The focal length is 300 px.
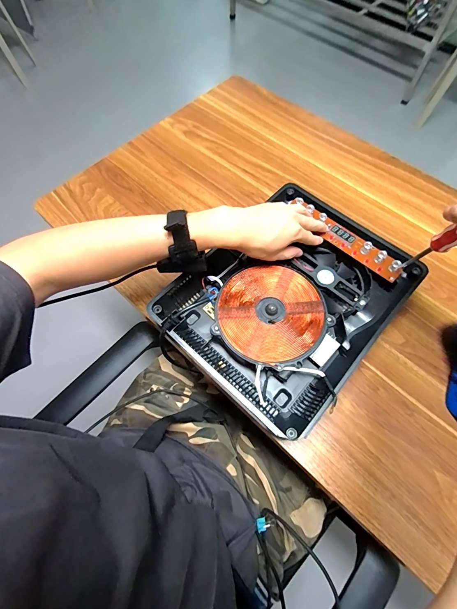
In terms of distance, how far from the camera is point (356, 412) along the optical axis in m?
0.425

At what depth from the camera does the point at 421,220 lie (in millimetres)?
571

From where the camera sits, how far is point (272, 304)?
0.430 metres

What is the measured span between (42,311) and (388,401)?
102.1 cm

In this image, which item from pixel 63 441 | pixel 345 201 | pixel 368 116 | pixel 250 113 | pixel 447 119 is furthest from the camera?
pixel 368 116

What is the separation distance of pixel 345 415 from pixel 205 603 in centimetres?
26.4

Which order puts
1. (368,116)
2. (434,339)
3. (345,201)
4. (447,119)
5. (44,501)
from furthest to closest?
(368,116) > (447,119) > (345,201) > (434,339) > (44,501)

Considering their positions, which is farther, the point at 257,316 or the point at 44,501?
the point at 257,316

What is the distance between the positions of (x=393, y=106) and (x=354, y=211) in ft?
6.536

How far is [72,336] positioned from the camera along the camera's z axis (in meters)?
1.056

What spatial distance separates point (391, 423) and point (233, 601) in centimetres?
30.8

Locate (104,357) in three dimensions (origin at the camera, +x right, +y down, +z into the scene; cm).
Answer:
(-22.5, 9.7, 54.8)

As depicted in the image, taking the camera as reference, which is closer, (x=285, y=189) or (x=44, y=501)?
(x=44, y=501)

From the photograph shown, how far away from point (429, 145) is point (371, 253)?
1.959 metres

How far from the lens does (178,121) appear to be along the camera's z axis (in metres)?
0.699

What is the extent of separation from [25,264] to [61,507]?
0.774 feet

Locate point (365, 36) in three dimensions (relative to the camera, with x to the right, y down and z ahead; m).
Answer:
(0.895, -1.751, 1.967)

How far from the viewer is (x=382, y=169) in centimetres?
62.5

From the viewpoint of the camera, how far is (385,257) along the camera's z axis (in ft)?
1.521

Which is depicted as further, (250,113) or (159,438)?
(250,113)

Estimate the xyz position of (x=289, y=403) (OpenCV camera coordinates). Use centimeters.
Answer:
(8.4, 13.6, 41.3)

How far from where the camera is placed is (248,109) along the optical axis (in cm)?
71.8

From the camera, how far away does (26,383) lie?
40.15 inches
